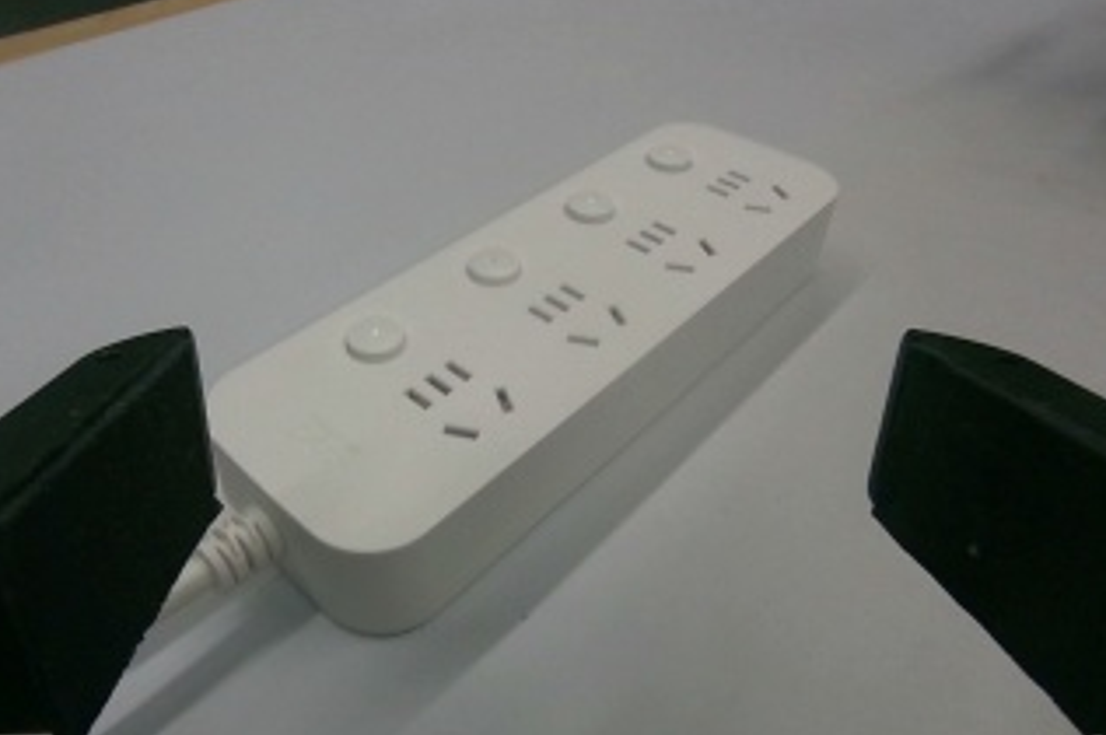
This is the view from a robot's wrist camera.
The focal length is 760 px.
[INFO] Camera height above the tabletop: 0.150 metres
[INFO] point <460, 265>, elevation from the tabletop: 0.029 metres
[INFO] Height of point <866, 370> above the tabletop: 0.000 metres
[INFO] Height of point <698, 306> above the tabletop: 0.029 metres
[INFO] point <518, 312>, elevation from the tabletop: 0.030 metres
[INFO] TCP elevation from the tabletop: 0.071 metres
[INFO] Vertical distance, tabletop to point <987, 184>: 0.000 metres
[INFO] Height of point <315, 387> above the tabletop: 0.030 metres
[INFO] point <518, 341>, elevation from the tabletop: 0.029 metres
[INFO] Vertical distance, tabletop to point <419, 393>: 0.029 metres
